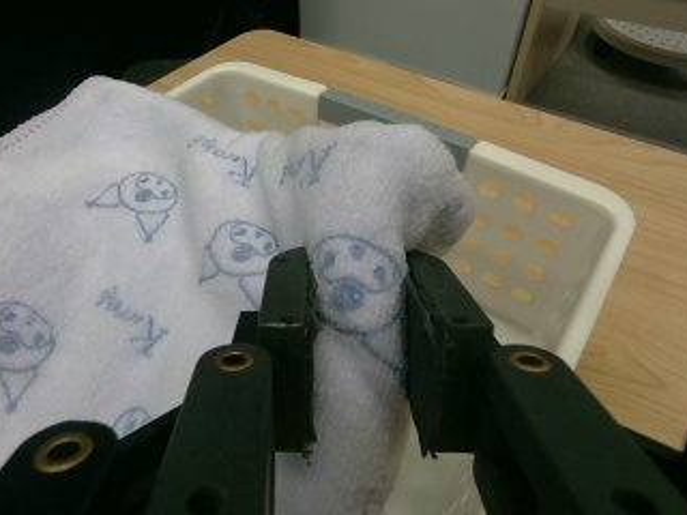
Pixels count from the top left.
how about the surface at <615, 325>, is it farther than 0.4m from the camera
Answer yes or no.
no
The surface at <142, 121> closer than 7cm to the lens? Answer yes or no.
no
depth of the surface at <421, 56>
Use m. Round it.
1.34m
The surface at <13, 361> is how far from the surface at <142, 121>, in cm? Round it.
9cm
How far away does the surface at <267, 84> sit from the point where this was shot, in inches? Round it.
9in
